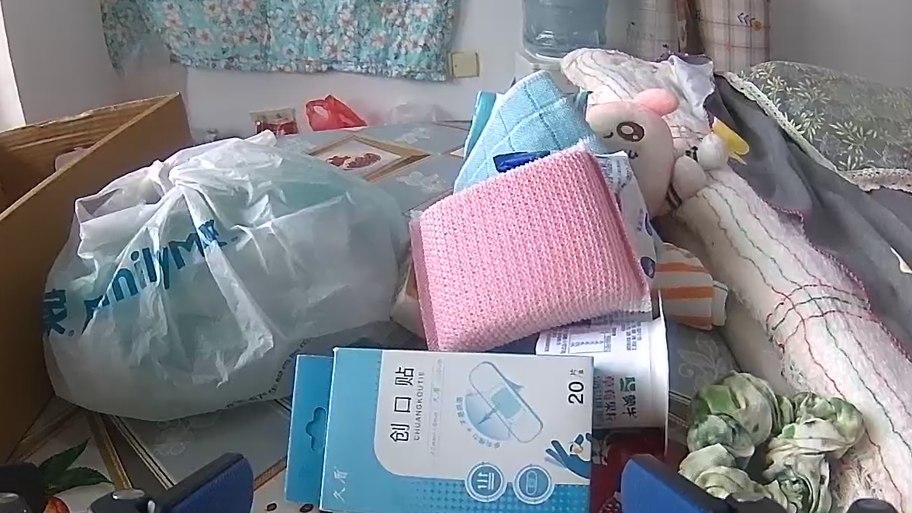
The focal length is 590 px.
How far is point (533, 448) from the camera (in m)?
0.238
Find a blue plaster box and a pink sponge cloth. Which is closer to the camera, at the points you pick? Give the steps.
Blue plaster box: pixel (459, 441), depth ~ 24.4 cm
Pink sponge cloth: pixel (521, 247), depth ~ 29.0 cm
Compare the depths: 24.4 < 29.0
Answer: blue plaster box
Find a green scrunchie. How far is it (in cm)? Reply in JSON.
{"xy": [769, 434], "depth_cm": 23.7}
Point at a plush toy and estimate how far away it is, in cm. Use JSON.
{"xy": [645, 139], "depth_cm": 39.2}
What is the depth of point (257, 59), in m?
1.767
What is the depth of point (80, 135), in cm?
51.1
